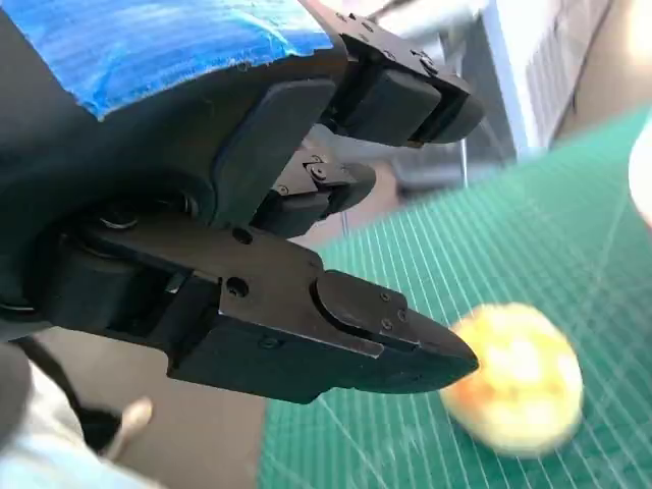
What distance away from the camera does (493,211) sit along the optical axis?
371mm

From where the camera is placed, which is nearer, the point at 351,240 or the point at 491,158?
the point at 351,240

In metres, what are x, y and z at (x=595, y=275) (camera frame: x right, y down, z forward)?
(0.184, 0.019, 0.269)

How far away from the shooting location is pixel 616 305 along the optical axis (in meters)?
0.25

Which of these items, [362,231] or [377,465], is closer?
[377,465]

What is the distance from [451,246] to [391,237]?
0.229ft

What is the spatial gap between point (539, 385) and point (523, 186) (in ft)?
0.79

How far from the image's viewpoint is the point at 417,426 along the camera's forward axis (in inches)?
9.70

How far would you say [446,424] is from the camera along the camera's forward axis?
0.24 m

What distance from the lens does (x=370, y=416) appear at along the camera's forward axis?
0.27 m

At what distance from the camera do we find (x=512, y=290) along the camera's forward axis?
0.29 metres

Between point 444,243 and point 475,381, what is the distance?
0.18 meters

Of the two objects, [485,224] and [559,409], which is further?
[485,224]

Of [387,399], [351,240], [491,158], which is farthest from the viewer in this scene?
[491,158]

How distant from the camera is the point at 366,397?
0.910ft

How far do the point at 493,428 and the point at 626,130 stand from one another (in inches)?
12.94

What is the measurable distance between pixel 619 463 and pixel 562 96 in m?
1.52

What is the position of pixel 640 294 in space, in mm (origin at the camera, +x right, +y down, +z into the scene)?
(195, 30, 244)

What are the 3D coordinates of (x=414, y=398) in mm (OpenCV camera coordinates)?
(59, 99, 261)

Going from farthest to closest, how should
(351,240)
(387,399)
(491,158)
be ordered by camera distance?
1. (491,158)
2. (351,240)
3. (387,399)

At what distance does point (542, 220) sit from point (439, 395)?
17.7cm

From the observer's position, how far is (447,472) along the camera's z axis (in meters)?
0.22

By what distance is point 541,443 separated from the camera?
190 mm
